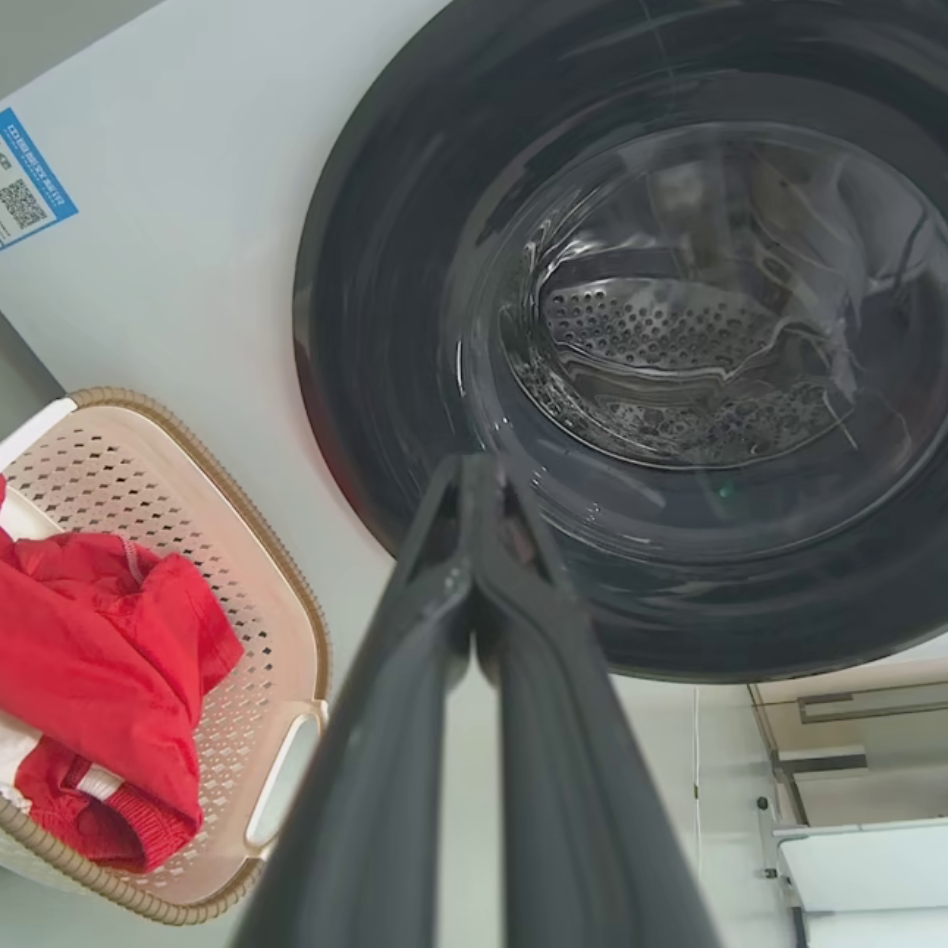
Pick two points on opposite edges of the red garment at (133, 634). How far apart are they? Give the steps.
True span ≈ 15.6 cm
Opposite edges: (12, 714), (208, 585)
Span in the image = sqrt((208 - 12)^2 + (714 - 585)^2) = 235 px
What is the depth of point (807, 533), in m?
0.49
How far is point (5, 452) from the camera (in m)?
0.35
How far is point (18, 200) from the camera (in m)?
0.46
